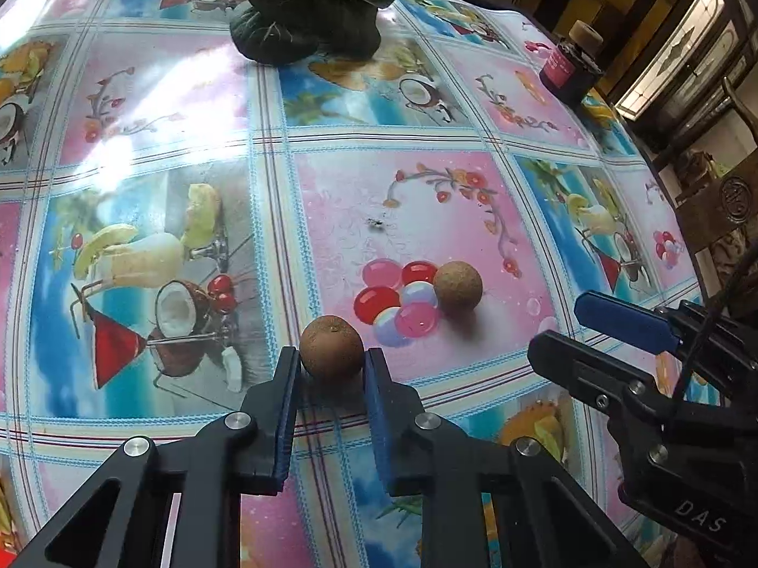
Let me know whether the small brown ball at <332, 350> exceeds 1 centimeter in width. yep
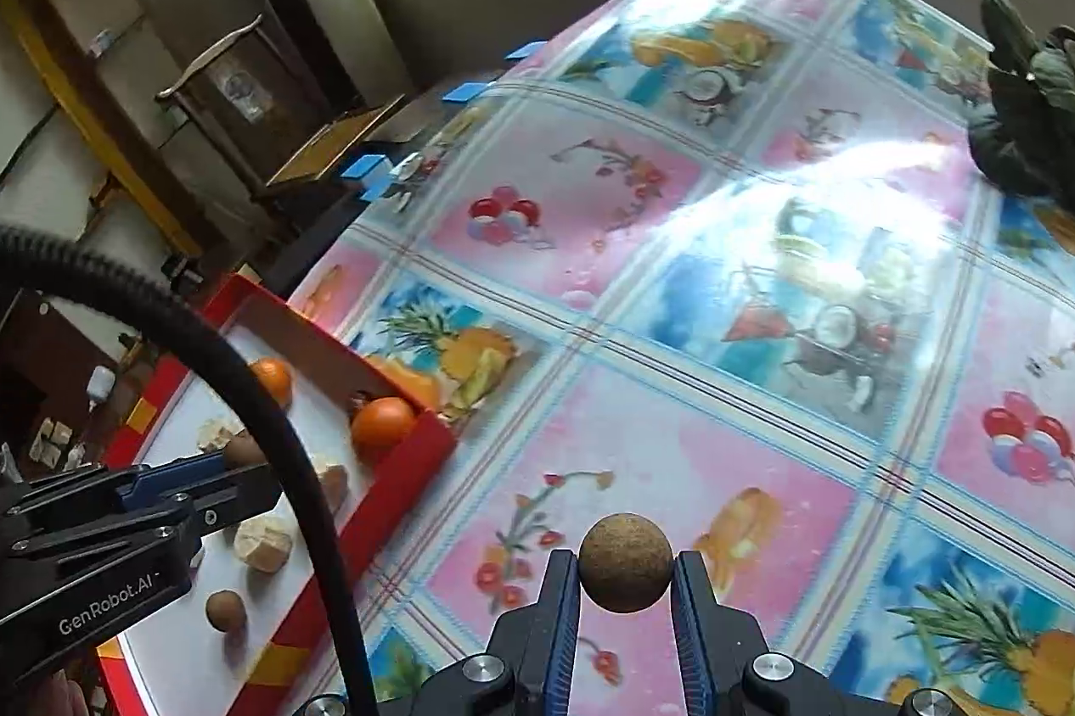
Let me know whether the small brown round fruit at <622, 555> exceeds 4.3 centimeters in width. nope
